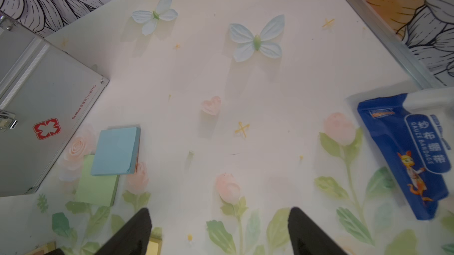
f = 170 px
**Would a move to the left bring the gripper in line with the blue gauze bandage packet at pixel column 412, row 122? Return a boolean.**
false

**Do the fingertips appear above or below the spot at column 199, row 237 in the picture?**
above

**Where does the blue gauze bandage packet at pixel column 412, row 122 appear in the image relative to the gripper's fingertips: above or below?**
above

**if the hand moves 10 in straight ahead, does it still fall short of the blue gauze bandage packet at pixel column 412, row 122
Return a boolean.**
false

